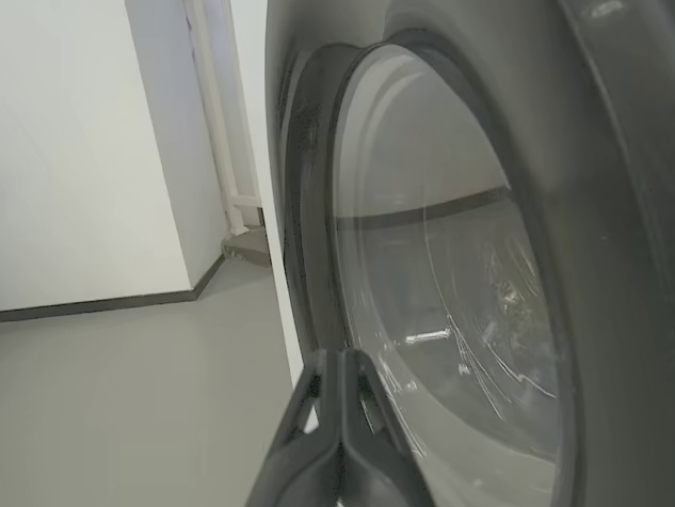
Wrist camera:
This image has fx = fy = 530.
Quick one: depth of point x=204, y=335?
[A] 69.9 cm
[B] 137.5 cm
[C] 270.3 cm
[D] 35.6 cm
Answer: [B]
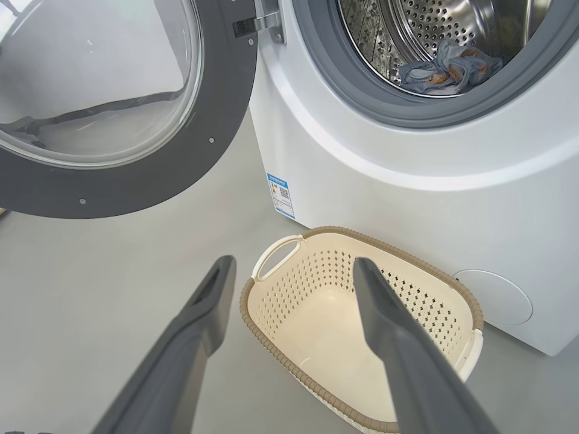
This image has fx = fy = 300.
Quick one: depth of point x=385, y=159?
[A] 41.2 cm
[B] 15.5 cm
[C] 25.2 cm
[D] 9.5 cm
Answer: [A]
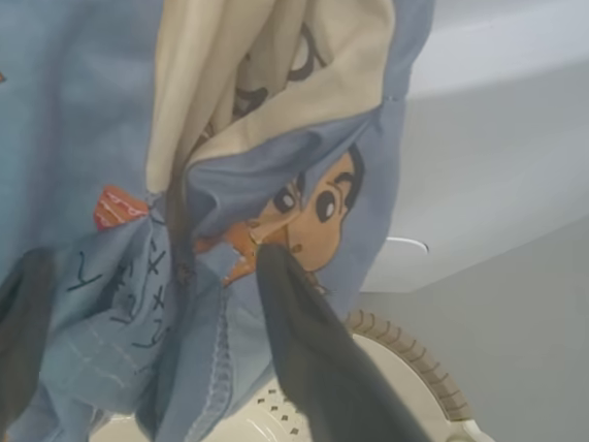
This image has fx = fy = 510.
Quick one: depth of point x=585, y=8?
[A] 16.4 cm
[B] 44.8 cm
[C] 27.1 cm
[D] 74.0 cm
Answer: [A]
